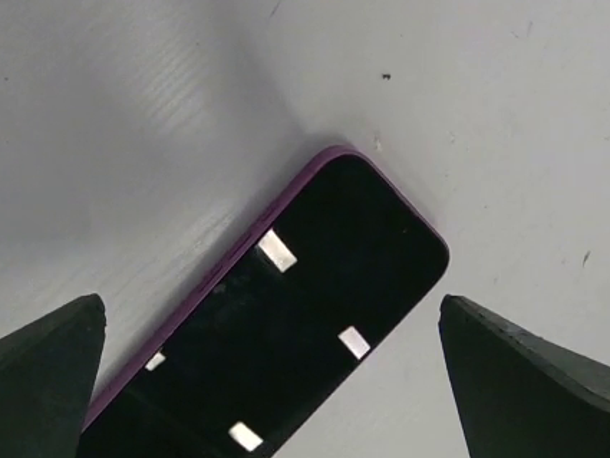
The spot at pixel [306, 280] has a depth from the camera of 19.2 centimeters.
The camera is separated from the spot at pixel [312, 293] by 19.5 centimeters.
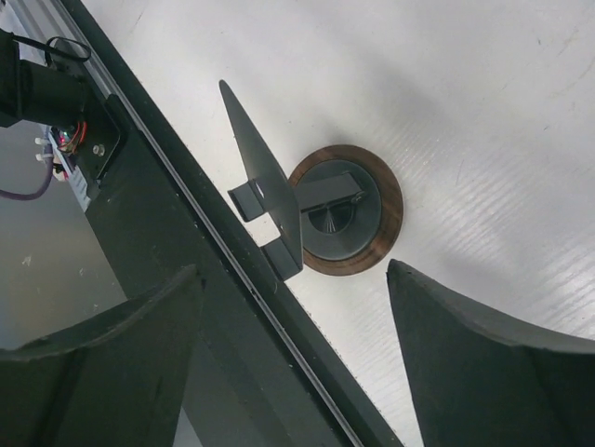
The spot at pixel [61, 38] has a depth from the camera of 44.4 centimeters.
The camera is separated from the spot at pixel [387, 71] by 24.8 centimeters.
